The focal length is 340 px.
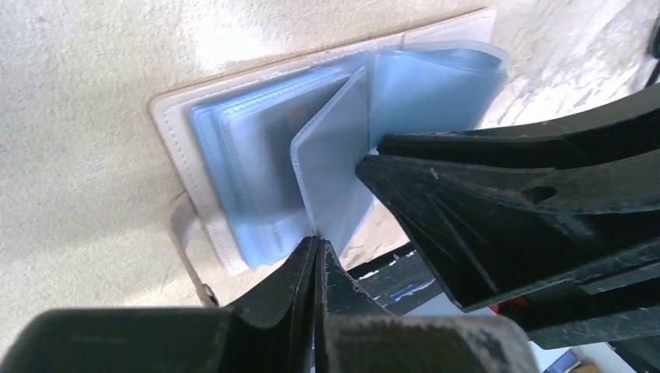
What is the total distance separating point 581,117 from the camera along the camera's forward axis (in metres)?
0.12

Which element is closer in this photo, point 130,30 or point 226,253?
point 130,30

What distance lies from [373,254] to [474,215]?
0.14m

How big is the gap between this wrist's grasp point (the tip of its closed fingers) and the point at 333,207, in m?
0.02

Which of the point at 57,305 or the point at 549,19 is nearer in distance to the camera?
the point at 57,305

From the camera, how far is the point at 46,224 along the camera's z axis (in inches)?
4.54

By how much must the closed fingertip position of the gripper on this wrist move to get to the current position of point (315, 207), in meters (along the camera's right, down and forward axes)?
(0.000, -0.017, -0.007)

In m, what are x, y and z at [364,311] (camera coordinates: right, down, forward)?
(0.007, 0.027, 0.074)

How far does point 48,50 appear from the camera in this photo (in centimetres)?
8.8

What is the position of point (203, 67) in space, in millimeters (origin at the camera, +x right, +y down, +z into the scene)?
(-44, -40, 111)

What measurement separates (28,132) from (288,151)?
8.6cm

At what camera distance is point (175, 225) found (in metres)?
0.14

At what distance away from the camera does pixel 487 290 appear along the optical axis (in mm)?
137

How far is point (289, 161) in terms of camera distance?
151 millimetres

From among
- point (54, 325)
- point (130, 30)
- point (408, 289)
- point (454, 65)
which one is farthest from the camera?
point (408, 289)

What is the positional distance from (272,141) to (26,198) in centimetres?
8.4

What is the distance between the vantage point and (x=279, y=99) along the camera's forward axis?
0.426 feet

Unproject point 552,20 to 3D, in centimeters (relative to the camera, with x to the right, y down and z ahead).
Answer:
(12.7, -9.9, 19.4)

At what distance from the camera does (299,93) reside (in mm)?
133

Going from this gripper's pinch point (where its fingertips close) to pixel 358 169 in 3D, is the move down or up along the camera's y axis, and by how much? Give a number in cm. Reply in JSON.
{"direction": "up", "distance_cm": 3.4}

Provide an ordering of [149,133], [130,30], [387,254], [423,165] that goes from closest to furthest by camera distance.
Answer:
[130,30] < [149,133] < [423,165] < [387,254]

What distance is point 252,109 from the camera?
0.13 m

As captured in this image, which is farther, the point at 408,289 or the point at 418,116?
the point at 408,289

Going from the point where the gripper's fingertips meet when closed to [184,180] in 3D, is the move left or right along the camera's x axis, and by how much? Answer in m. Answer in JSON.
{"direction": "left", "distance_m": 0.052}

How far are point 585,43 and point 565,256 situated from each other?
198 mm

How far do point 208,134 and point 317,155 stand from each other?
42 mm

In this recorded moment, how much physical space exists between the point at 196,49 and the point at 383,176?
88 millimetres
